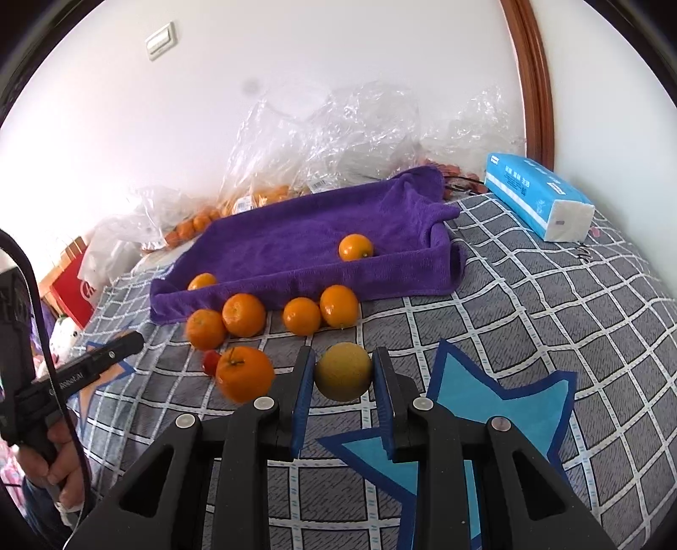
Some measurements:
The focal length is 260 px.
Quick one: depth of the spot at 481,390, in metres? No need to be exact.
0.14 m

Tell me how far into the scene the red fruit @ 210,362 sits, measured from the camera. (Unit: metres) No need to be exact.
0.19 m

Which is nearer to the camera, would you say: the spot at 419,404 or the spot at 371,98?
The spot at 419,404

distance camera the spot at 550,268
(Unit: metres) No need to be exact.
0.19 m

Checking: how far is the spot at 353,210 from my camera right now, in metres? No need to be exact.
0.37 m

